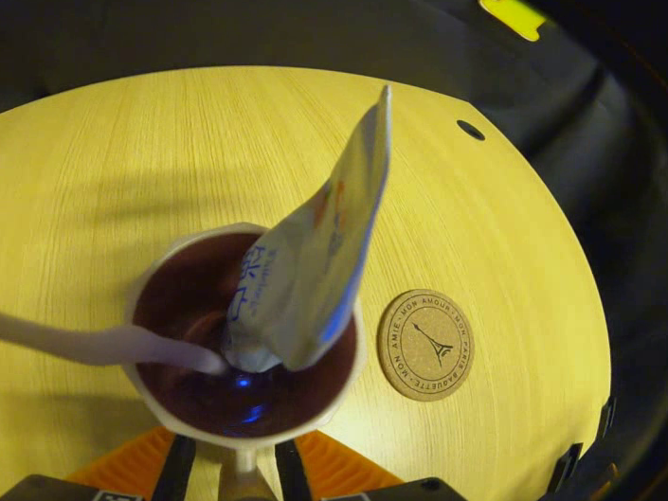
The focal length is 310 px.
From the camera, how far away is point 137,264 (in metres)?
0.172

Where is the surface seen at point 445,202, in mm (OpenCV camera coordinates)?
(122, -60, 309)

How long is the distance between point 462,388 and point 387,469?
0.306 ft

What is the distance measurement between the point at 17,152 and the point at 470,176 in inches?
21.23

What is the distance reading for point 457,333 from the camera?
0.231 meters

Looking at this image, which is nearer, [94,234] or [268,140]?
[94,234]

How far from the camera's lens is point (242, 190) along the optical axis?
23.1 cm

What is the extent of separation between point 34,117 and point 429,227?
486 millimetres

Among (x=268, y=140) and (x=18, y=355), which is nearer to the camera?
(x=18, y=355)

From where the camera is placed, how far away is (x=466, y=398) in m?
0.207

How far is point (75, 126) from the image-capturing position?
0.217 meters

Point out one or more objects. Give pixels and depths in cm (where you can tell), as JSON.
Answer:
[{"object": "round cork coaster", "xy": [427, 345], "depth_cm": 21.5}, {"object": "toothpaste", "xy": [312, 255]}, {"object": "cup", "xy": [166, 414]}, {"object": "yellow wooden counter", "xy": [32, 226], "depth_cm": 15.4}]

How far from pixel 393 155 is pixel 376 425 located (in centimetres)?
29.0

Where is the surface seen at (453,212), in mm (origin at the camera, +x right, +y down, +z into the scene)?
(129, -48, 305)

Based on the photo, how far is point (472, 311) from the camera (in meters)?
0.249

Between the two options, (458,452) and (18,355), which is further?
(458,452)

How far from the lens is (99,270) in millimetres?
161

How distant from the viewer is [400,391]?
0.625 ft
